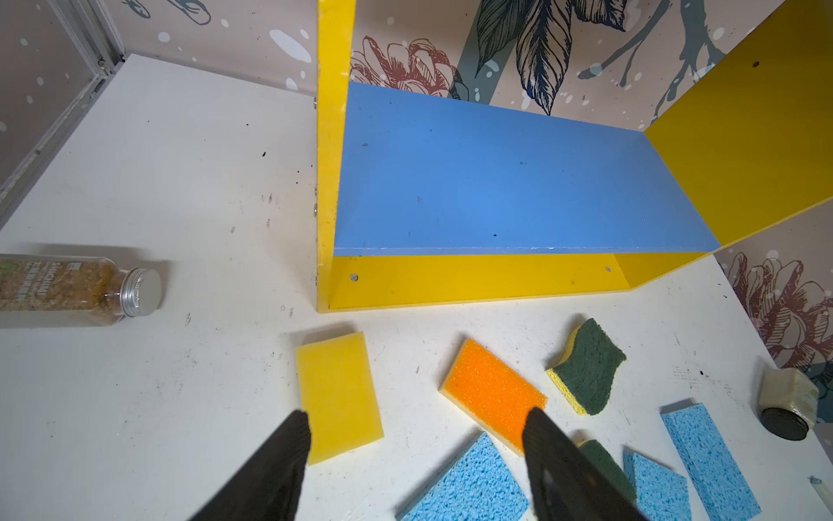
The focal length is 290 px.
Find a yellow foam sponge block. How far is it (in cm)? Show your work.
Position in the image: (339, 404)
Opposite edges: (302, 405), (374, 390)
Apparent size = √((374 − 302)² + (405 − 390)²) = 74 px
True size ≈ 6.9 cm
Distance from the camera = focal length × true size / apparent size = 290 × 6.9 / 74 = 27.0 cm
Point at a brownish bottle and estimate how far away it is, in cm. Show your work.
Position in the image: (76, 286)
Opposite edges: (80, 257), (80, 325)
Apparent size = 325 − 257 = 68 px
True size ≈ 5.7 cm
Distance from the camera = focal length × true size / apparent size = 290 × 5.7 / 68 = 24.3 cm
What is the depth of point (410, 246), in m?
0.250
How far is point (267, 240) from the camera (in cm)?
36.6
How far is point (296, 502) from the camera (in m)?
0.085
